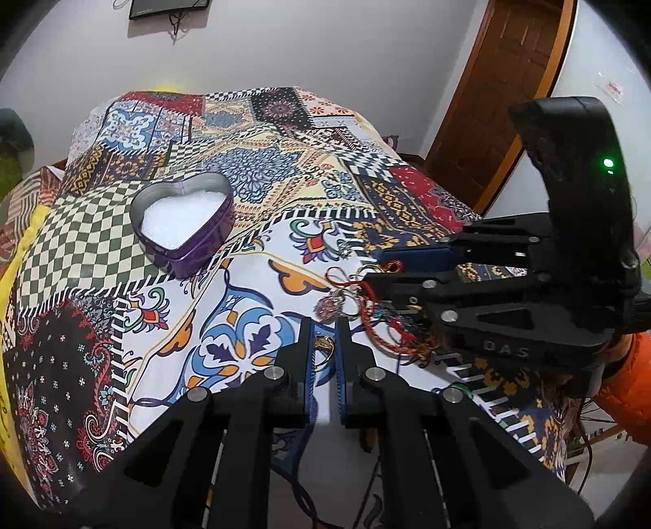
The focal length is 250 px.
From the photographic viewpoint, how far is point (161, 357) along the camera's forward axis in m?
0.125

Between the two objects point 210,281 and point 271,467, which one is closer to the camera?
point 271,467

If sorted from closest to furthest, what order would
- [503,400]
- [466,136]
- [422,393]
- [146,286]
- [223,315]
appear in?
[422,393], [503,400], [223,315], [146,286], [466,136]

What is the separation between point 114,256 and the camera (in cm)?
17.4

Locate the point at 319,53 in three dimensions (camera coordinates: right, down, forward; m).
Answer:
(-0.038, -1.206, 1.070)

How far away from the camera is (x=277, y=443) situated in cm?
8.5

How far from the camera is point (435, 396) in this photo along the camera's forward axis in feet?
0.228

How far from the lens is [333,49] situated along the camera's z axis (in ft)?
3.523

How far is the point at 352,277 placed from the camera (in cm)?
16.8

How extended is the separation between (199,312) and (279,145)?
0.261 m

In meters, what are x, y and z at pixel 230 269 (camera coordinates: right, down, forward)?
(-0.068, 0.005, 0.169)

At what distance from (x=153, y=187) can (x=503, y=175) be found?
1.305m

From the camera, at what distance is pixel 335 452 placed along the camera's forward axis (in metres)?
0.083

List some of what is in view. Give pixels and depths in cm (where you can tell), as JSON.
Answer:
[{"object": "gold ring", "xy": [326, 344]}, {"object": "heart tin", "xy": [184, 219], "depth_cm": 18.7}]

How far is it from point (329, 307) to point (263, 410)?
0.088m

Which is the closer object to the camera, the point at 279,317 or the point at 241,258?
the point at 279,317

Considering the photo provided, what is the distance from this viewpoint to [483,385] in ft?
0.338

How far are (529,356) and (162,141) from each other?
0.557 m
